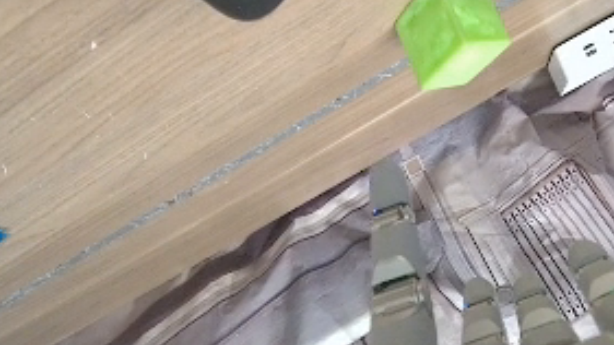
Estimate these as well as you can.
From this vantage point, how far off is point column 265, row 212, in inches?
The camera sees point column 265, row 212 at a depth of 28.8 inches.

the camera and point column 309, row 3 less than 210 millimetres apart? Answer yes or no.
no

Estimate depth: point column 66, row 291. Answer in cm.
Point column 66, row 291 has a depth from the camera of 67.1 centimetres.

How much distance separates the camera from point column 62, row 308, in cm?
From the viewpoint of this photo, point column 62, row 308 is 73.9 centimetres away.

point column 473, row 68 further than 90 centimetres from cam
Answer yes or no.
no

